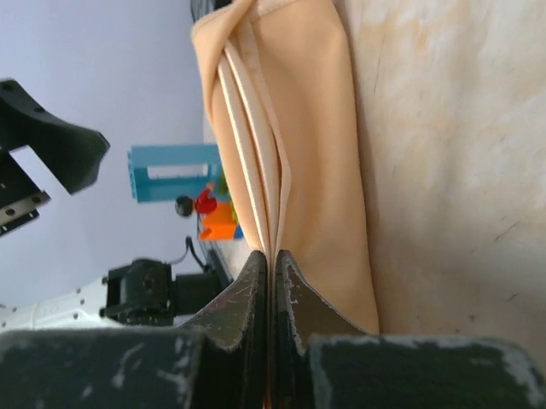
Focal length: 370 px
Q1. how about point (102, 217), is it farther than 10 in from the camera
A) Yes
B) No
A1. A

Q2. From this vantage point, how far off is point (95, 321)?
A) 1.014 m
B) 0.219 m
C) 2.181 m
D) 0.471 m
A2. D

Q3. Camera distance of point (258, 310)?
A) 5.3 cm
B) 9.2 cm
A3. B

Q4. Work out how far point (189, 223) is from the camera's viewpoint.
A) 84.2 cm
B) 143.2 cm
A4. A

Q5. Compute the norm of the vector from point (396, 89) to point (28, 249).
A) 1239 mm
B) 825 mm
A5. B

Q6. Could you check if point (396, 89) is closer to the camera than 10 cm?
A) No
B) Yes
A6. A

